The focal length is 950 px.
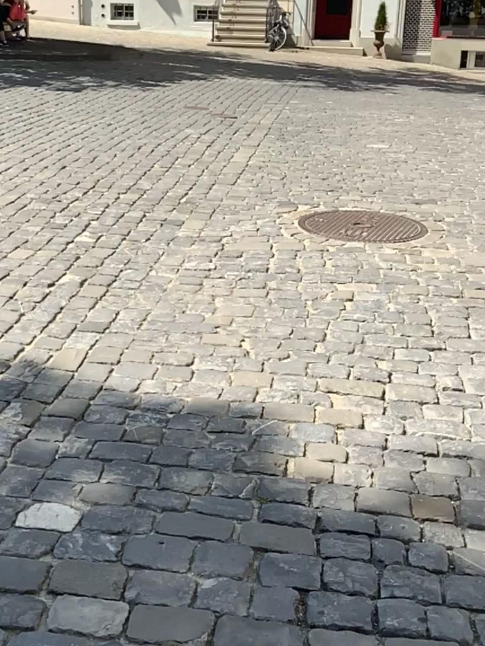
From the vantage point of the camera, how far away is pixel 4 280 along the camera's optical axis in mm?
4488

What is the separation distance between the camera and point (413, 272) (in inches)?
189

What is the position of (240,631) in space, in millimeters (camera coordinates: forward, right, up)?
(2198, -6, -717)

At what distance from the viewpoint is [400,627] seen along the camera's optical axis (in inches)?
88.3

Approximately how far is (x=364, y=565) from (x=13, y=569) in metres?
0.90

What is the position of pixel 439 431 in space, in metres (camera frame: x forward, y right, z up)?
(3.23, 0.67, -0.37)

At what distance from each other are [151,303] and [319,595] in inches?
85.4

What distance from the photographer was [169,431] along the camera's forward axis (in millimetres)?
3115

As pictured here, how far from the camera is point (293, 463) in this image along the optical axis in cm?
296

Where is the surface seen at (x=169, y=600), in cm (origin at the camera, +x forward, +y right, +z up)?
(229, -18, -67)

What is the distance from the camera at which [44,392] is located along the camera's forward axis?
3361mm

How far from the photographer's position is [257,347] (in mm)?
3834

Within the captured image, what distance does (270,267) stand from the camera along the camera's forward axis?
190 inches

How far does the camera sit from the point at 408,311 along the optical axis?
429 cm
